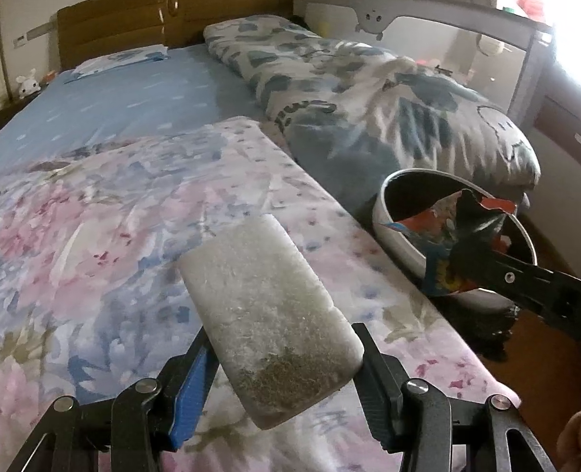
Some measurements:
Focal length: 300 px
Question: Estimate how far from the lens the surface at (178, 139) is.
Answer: About 40.7 centimetres.

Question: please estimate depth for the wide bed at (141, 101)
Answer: About 82.7 centimetres.

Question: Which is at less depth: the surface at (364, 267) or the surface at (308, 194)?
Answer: The surface at (364, 267).

